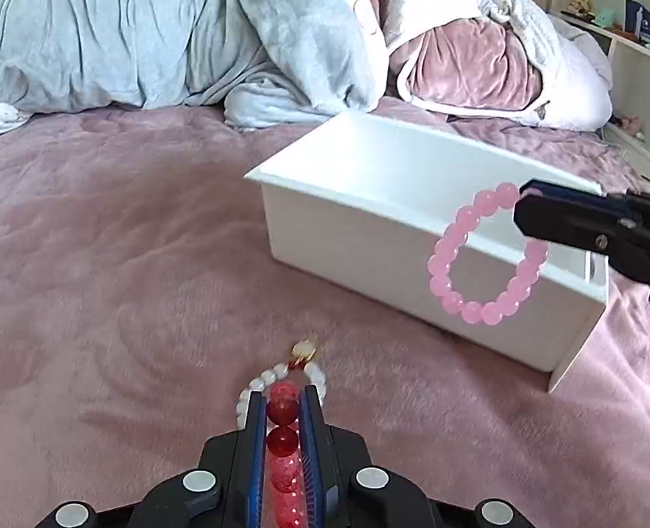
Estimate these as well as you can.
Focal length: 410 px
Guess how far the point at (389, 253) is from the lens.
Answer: 0.31 m
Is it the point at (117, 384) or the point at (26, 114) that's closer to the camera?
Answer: the point at (117, 384)
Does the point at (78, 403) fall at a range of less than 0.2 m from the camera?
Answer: no
